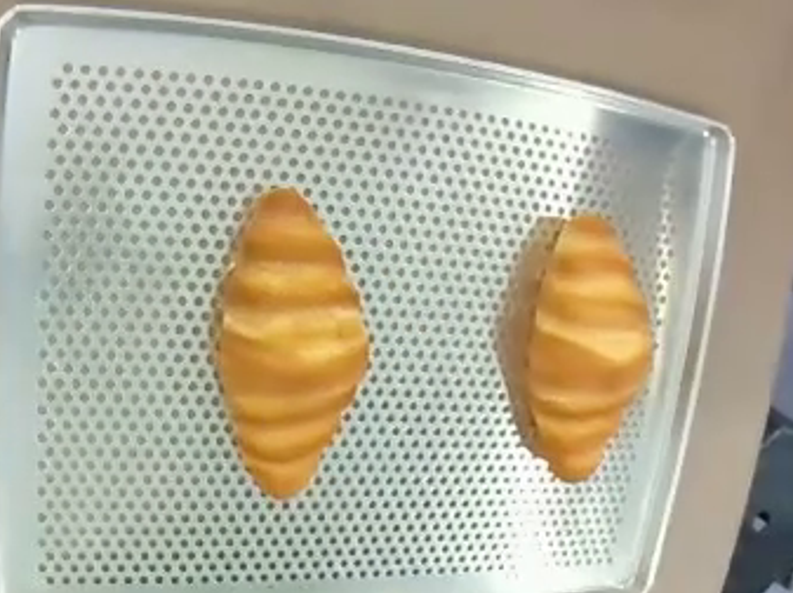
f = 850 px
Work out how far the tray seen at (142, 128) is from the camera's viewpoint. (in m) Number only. 0.374
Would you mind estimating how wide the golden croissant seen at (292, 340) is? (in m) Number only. 0.069
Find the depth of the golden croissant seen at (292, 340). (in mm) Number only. 372
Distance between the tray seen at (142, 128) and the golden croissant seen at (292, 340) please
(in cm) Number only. 12.1
